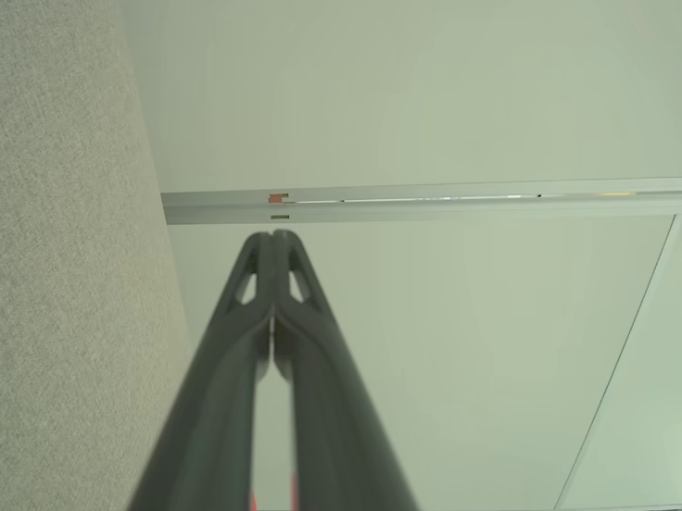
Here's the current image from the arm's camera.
What's the 3D distance the spot at pixel (516, 243) to the spot at pixel (374, 228)?
=> The distance is about 27.0 centimeters.
Can you tell me whether the spot at pixel (526, 198) or the spot at pixel (533, 27) is closer to the camera?
=> It looks like the spot at pixel (533, 27) is nearer.
is the spot at pixel (259, 59) further away than 100 centimeters from cam
=> no
